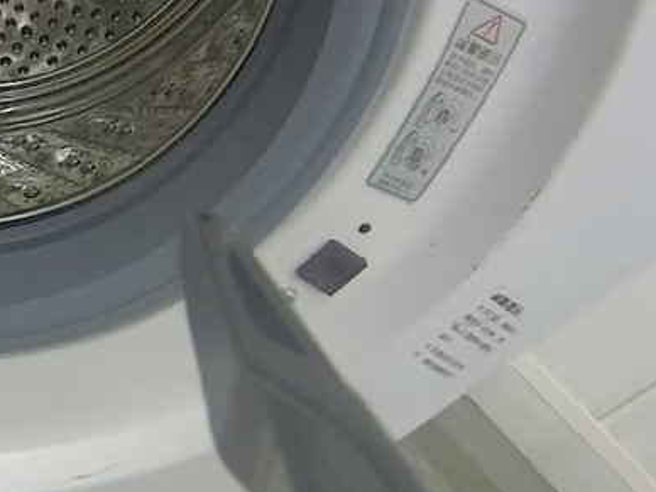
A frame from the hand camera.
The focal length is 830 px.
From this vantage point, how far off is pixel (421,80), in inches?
13.5in.

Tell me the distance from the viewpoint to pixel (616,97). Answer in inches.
13.9in.

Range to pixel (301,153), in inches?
13.5in.

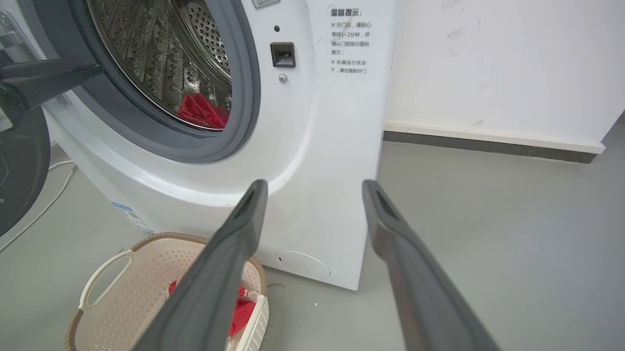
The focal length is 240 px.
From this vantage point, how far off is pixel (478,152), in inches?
32.8in.

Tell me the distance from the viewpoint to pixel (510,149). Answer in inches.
31.2in.

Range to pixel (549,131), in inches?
28.1in.

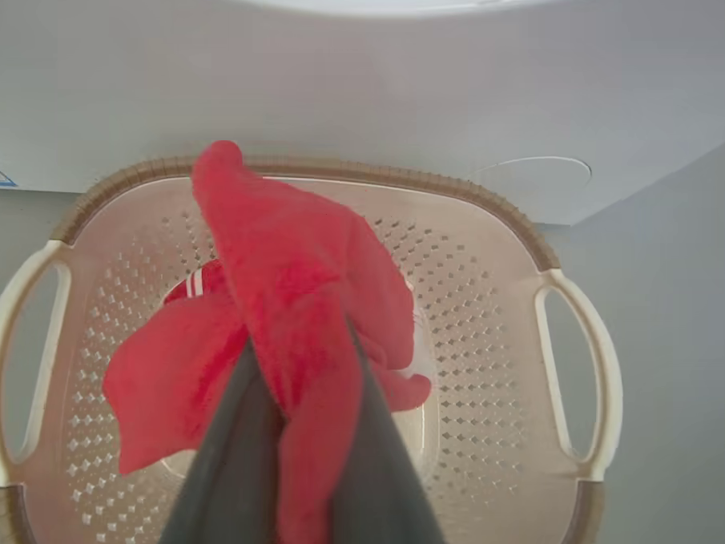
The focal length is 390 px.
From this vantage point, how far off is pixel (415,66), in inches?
8.5in.

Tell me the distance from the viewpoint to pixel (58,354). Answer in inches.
8.2in.

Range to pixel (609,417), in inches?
8.6in.

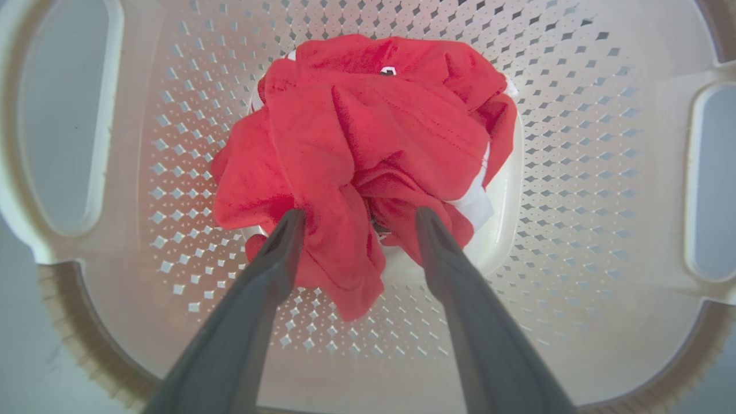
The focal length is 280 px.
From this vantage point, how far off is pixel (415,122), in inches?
6.3in.

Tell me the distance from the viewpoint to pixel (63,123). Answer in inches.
10.5in.

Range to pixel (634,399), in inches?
5.2in.

